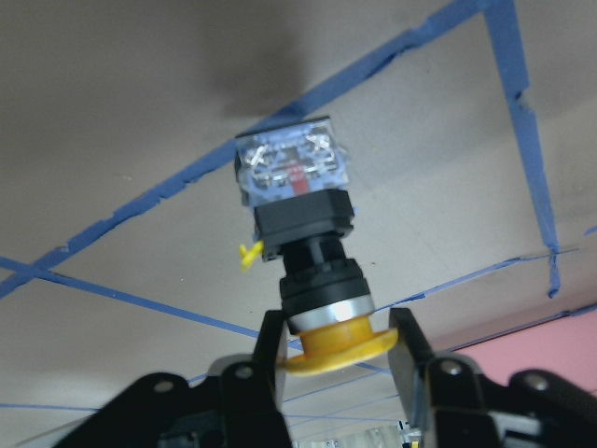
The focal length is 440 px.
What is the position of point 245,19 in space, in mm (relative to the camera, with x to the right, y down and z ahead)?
(-18, -61, 132)

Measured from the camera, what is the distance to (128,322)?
0.30 meters

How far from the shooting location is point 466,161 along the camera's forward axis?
21.4 centimetres

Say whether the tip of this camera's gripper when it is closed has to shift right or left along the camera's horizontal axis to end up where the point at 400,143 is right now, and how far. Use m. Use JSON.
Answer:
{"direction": "right", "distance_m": 0.030}

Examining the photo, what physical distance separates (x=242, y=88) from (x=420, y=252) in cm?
18.5

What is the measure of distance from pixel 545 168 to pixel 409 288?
14.8 centimetres

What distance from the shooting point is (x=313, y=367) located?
127mm

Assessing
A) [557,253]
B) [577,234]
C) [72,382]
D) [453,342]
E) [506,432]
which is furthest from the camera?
[453,342]

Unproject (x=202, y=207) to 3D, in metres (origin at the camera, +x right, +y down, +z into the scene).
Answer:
(-0.049, -0.007, 0.207)

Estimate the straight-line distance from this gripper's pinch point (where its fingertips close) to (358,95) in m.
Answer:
0.09

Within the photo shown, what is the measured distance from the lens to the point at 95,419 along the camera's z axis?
0.09 m

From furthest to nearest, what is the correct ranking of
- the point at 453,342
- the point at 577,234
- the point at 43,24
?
the point at 453,342, the point at 577,234, the point at 43,24

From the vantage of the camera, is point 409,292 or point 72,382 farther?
point 72,382

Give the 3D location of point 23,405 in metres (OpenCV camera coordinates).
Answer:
(-0.278, 0.180, 0.427)

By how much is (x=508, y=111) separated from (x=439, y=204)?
0.226ft

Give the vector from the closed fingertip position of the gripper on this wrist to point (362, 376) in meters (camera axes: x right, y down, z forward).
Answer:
(0.066, 0.173, 0.440)

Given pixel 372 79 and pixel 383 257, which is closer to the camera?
pixel 372 79

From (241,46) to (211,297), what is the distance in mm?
191

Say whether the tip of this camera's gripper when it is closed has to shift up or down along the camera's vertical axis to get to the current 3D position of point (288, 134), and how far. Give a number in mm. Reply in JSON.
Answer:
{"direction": "up", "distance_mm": 67}

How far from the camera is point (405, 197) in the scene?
23.1 cm

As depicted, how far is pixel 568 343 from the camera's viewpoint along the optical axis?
507mm

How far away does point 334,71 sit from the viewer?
0.15 m

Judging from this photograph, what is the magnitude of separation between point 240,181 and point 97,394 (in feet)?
1.31

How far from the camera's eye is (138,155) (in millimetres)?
171

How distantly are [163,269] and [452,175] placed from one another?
6.55 inches

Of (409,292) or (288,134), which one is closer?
(288,134)

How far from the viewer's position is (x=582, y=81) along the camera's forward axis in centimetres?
18.1
